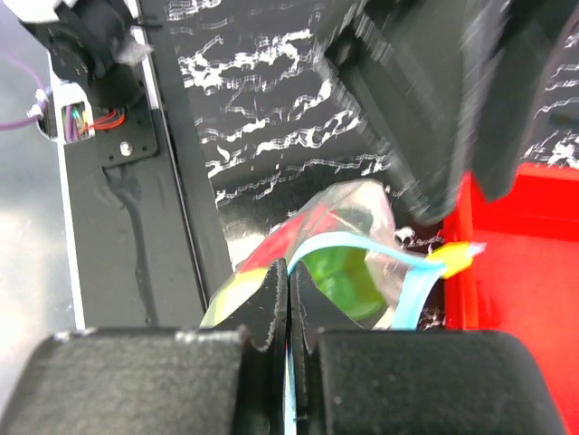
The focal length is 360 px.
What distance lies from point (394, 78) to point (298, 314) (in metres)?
0.097

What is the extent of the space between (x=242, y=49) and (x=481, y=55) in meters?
0.437

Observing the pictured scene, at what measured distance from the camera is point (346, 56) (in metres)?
0.143

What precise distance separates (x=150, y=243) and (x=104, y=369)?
38.3 centimetres

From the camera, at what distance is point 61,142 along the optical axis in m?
0.432

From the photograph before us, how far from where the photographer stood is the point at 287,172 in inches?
16.57

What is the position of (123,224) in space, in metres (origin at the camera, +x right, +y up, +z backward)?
(-0.190, -0.003, -0.395)

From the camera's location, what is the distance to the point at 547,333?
356 millimetres

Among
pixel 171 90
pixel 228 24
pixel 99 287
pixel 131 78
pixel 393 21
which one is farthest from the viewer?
pixel 228 24

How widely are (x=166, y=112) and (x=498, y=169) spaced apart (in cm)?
39.8

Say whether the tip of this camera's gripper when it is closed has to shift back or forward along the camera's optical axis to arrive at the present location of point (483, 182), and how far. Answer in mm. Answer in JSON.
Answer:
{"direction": "forward", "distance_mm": 26}

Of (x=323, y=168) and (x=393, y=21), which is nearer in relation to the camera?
(x=393, y=21)

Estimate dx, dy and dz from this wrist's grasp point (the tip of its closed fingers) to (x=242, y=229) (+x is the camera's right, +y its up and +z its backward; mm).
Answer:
(-54, 10, -248)

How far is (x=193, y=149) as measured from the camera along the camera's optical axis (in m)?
0.432

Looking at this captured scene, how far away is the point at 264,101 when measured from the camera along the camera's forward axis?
456 millimetres

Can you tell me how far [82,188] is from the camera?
1.341ft

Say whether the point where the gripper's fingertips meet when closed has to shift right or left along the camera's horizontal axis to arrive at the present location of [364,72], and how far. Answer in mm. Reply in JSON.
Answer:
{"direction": "right", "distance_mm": 31}

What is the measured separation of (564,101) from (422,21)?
47.0 cm

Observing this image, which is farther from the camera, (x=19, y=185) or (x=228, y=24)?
(x=228, y=24)

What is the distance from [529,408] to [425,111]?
0.381 ft

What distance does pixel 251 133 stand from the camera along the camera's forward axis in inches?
17.28

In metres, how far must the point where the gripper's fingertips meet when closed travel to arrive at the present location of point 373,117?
0.071

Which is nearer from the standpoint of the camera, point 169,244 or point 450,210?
point 450,210

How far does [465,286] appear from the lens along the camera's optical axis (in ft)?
0.979

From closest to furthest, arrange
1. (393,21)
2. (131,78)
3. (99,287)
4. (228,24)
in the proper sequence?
(393,21) → (99,287) → (131,78) → (228,24)

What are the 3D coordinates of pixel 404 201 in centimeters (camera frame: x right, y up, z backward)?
(12.9, 2.3, -40.9)

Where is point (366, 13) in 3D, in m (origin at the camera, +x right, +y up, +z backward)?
(0.027, 0.075, -0.127)
